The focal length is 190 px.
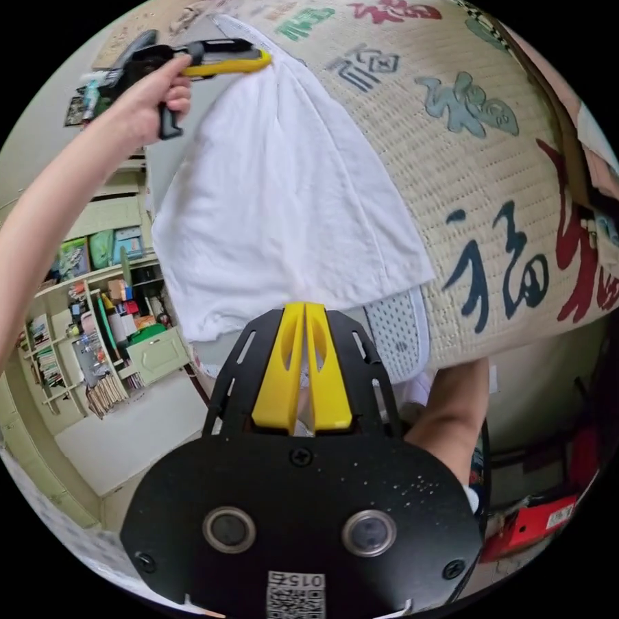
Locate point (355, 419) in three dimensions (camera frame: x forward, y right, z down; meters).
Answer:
(0.060, 0.016, 0.038)

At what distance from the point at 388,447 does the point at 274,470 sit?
0.03 m

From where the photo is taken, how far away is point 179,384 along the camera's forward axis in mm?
2171

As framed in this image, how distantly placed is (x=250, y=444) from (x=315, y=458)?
19mm

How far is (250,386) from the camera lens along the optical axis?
0.227ft

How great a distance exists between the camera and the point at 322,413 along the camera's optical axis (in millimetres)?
62

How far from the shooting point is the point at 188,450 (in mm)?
42

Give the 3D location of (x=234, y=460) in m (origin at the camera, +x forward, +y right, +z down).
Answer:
(0.042, -0.021, 0.042)

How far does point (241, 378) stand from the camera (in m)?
0.07

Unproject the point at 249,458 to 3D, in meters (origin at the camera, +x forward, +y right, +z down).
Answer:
(0.043, -0.017, 0.041)

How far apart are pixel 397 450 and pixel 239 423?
51mm

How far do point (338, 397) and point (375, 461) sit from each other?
0.090ft

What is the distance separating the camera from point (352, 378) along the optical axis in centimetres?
7.3

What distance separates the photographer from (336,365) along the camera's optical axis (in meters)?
0.08

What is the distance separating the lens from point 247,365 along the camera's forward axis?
7.7 centimetres

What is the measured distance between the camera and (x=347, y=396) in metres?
0.07

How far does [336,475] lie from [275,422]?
2.7cm
